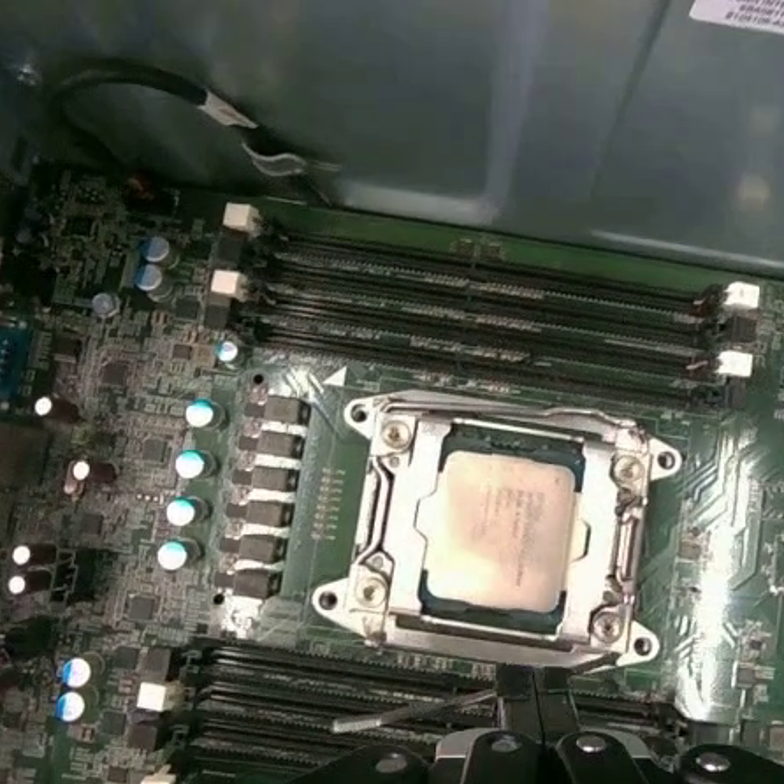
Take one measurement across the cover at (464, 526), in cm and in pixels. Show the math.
Actual size ≈ 8.4 cm
Opposite edges: (357, 514), (642, 548)
Size in the image = √((642 - 357)² + (548 - 514)²) = 287 px
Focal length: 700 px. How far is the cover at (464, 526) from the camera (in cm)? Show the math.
Depth = focal length × actual size / size in the image = 700 × 8.4 / 287 = 20.5 cm
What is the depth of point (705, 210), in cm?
18.8
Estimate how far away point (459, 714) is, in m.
0.20
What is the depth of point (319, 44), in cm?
14.7
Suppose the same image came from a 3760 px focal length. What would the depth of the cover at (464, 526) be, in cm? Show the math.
Depth = focal length × actual size / size in the image = 3760 × 8.4 / 287 = 110.0 cm
